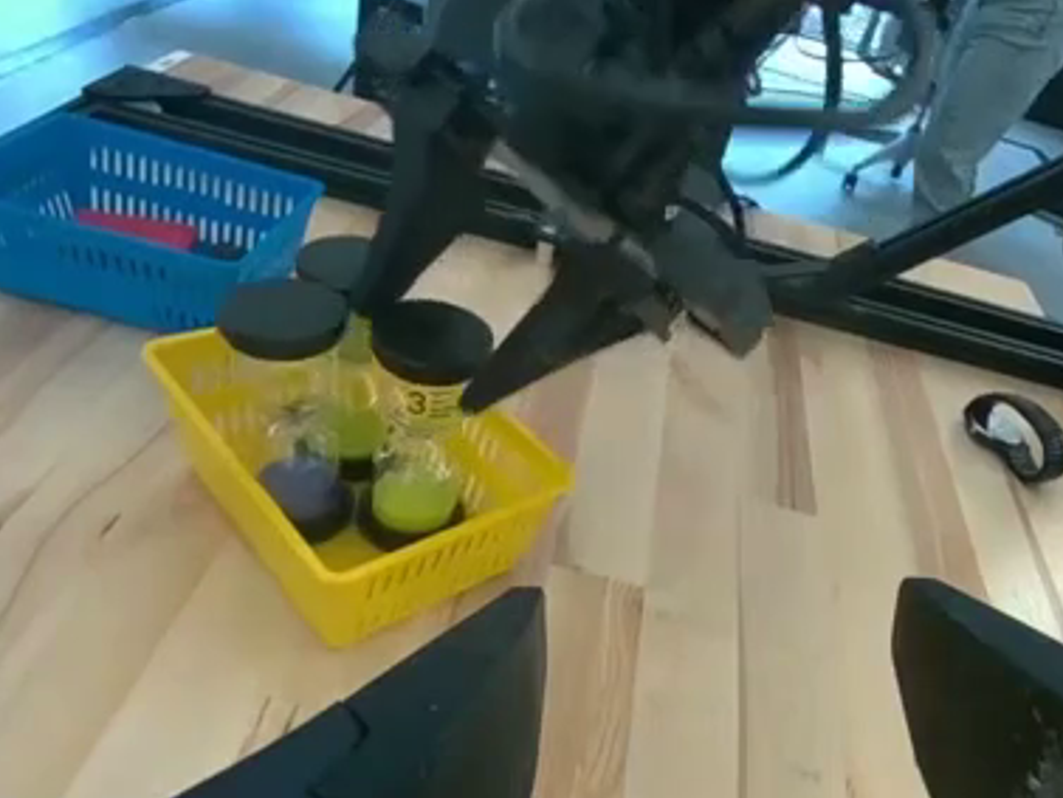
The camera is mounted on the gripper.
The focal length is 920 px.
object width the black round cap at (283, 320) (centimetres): 4
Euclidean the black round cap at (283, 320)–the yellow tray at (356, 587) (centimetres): 10
